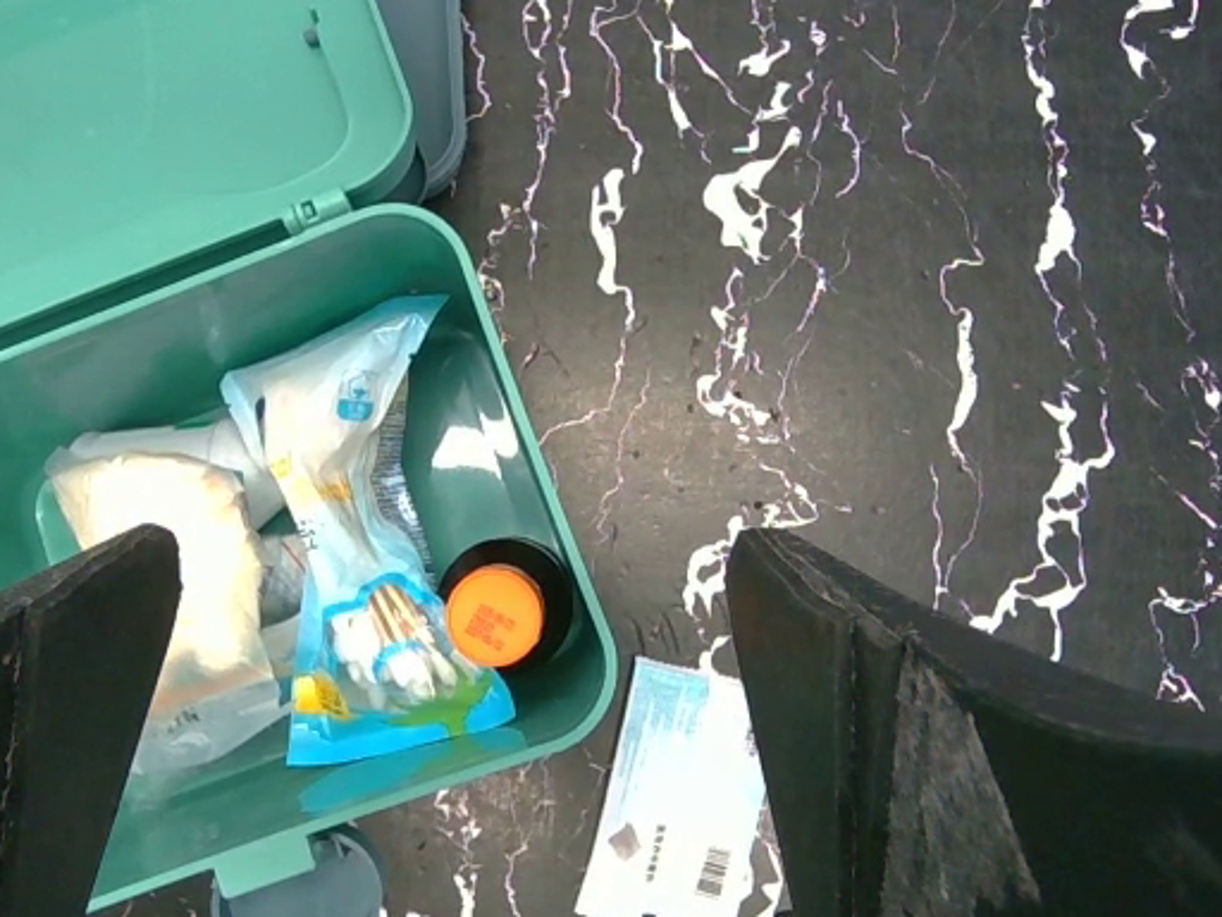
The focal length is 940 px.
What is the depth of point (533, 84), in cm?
39.3
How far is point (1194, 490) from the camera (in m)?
0.36
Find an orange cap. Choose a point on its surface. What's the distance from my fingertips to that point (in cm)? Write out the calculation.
Where the fingertips would meet: at (451, 542), depth ≈ 14.9 cm
Orange cap: at (492, 605), depth ≈ 27.4 cm
Ahead = object depth − fingertip depth = 27.4 − 14.9 = 12.5 cm
Right of the fingertips ≈ 0.5 cm
Down from the fingertips ≈ 3.2 cm
Straight-line distance = √(ahead² + right² + down²) = √(12.5² + 0.5² + 3.2²) = 12.9 cm
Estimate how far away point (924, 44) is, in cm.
38.1
